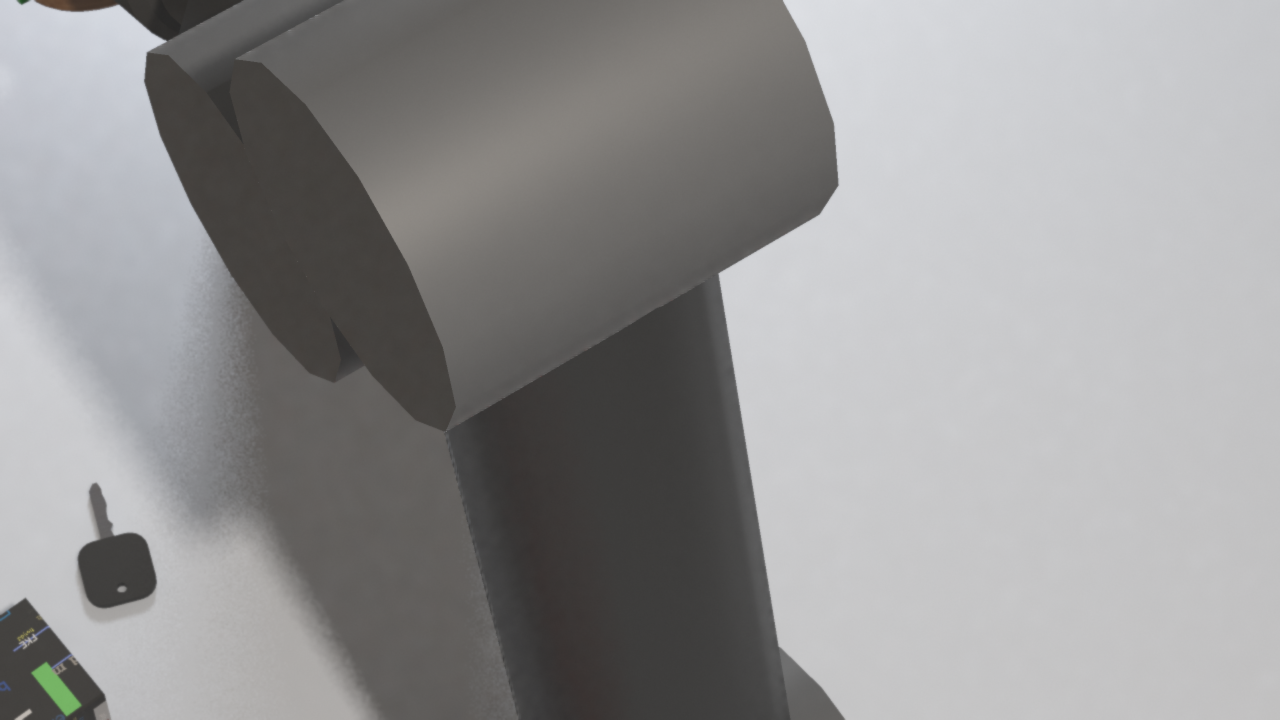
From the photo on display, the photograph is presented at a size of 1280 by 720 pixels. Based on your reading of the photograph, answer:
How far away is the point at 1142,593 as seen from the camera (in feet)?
4.697

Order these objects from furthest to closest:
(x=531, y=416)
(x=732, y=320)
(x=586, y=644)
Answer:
1. (x=732, y=320)
2. (x=586, y=644)
3. (x=531, y=416)

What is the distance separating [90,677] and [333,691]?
9.4 centimetres

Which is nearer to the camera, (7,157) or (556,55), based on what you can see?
(556,55)

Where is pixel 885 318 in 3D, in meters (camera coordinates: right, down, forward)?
(0.098, -0.017, 1.484)

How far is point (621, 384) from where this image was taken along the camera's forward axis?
974mm

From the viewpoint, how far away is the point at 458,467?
1.028 meters

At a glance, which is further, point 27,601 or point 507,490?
point 27,601

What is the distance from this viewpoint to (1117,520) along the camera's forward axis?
4.744 feet

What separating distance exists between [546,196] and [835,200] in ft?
2.015

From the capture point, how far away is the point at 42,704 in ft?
4.470

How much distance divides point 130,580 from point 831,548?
27.0 centimetres

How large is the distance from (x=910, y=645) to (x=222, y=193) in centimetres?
44.6

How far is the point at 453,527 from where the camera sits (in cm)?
143.6

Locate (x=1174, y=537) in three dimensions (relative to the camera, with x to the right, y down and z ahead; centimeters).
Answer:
(20.8, 6.9, 144.3)

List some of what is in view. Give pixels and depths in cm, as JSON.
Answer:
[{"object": "key", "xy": [115, 562], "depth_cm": 142.2}]

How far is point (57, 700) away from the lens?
136.3cm

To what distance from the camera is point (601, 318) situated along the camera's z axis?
93.3cm
